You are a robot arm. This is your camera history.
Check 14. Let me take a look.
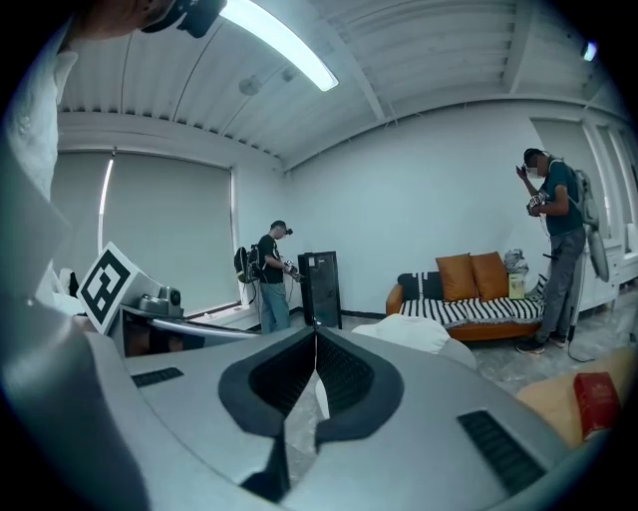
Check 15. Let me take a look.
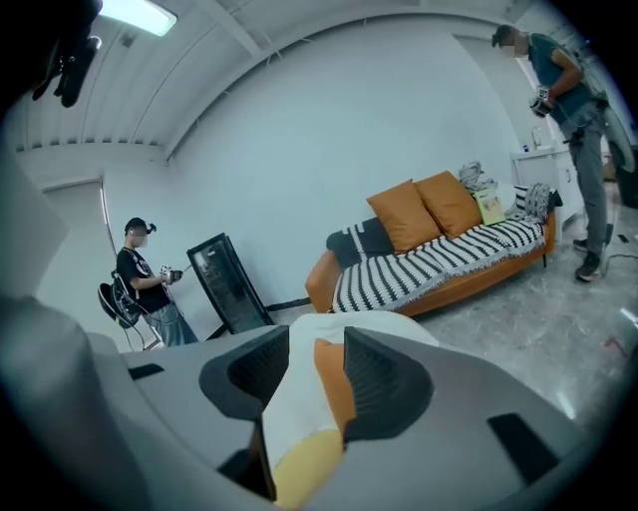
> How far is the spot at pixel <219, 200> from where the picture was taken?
approx. 155 cm
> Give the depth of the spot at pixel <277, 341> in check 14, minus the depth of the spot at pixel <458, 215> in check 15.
-72 cm
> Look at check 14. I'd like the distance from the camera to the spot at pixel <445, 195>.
approx. 141 cm
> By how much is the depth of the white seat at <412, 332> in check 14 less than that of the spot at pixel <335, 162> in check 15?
40 cm
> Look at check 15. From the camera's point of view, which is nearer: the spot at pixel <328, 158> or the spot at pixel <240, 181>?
the spot at pixel <328, 158>
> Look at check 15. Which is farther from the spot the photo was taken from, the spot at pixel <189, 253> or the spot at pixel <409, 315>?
the spot at pixel <189, 253>
